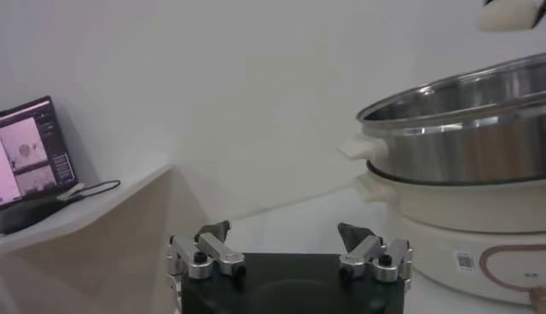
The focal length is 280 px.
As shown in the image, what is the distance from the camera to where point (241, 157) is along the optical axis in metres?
0.741

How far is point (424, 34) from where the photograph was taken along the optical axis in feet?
2.070

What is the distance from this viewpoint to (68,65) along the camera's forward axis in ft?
2.361

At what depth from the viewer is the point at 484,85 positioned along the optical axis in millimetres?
447

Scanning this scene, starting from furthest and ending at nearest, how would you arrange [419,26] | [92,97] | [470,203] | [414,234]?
1. [92,97]
2. [419,26]
3. [414,234]
4. [470,203]

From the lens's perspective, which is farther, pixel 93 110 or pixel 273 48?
pixel 93 110

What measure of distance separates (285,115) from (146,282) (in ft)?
2.166

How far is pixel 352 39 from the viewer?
65.0 cm

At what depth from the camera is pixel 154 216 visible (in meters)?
0.800

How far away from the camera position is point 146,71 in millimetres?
709

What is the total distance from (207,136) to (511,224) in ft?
2.063

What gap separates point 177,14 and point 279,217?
0.554 m

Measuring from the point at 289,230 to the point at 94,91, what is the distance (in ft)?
2.025

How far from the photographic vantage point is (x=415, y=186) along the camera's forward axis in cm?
30.6

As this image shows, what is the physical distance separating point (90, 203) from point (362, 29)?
0.677 meters

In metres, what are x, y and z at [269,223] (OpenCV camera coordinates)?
(-0.012, 0.161, 0.689)

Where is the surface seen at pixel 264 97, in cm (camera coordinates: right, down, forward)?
(-2.3, -15.0, 70.0)

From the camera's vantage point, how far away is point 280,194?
29.76 inches

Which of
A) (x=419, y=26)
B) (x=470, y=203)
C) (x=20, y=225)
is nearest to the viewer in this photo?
(x=470, y=203)

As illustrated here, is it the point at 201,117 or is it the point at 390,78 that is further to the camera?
the point at 201,117

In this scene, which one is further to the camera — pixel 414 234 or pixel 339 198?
pixel 339 198

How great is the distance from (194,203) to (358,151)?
567 mm

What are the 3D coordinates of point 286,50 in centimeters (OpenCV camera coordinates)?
(2.9, -25.6, 67.0)
